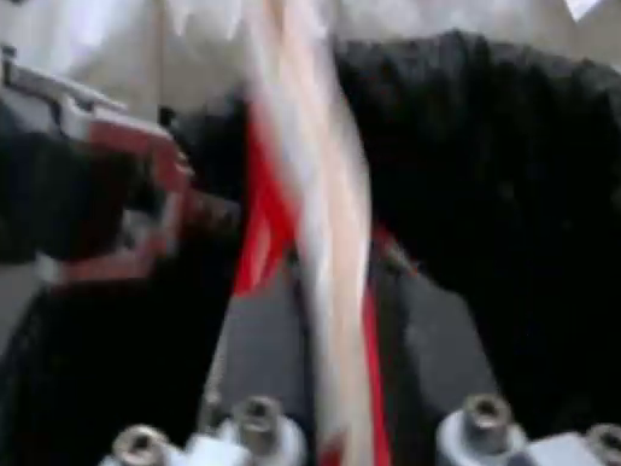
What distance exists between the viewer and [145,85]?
0.557 m

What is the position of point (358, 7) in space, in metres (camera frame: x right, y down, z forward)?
(0.048, -0.172, 0.618)

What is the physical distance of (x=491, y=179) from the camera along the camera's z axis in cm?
25.1

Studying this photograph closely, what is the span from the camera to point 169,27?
549 mm

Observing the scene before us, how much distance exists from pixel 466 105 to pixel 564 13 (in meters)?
0.499

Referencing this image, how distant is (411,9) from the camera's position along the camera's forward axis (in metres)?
0.639

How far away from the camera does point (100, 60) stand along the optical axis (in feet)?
1.747

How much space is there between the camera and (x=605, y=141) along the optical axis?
0.751 feet

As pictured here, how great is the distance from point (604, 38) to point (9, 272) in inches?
27.49

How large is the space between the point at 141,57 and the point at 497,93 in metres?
0.390

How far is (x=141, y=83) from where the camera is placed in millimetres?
554

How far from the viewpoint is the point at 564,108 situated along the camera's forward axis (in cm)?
23.4

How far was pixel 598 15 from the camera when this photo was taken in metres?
0.669

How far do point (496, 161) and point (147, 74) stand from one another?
0.393m

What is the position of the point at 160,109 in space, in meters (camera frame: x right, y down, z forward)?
(-0.148, -0.091, 0.577)

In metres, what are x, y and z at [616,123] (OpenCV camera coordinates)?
(0.114, -0.030, 0.226)

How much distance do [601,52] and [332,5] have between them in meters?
0.323
